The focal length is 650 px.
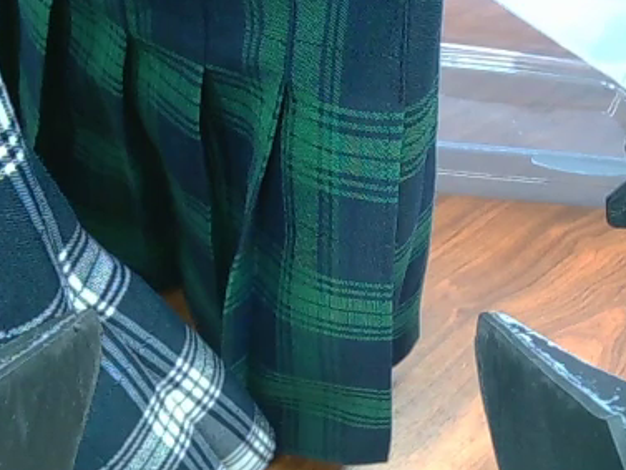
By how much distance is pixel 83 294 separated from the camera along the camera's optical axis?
0.231 meters

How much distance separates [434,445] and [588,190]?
0.992ft

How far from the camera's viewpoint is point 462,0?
0.822 m

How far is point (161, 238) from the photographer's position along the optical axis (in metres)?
0.432

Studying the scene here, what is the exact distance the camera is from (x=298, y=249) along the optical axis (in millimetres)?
316

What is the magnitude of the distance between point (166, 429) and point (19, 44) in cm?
26.1

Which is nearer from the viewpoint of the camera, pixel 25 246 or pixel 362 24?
pixel 25 246

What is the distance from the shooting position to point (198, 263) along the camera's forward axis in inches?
15.21

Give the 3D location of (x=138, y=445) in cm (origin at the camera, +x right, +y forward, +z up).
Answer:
(-7.2, 26.9, -8.7)

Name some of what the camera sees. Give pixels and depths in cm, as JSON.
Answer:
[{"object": "green skirt", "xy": [281, 67], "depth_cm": 27.0}]

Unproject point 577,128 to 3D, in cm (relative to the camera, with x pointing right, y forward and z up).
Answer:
(29.0, 70.1, 11.7)

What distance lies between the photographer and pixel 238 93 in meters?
0.294

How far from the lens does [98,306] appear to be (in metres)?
0.239

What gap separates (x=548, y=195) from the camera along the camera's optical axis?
2.022 feet

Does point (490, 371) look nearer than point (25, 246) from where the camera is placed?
Yes

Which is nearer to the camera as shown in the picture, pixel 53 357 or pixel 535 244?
pixel 53 357

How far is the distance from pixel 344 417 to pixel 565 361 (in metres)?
0.276

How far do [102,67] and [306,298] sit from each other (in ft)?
0.560
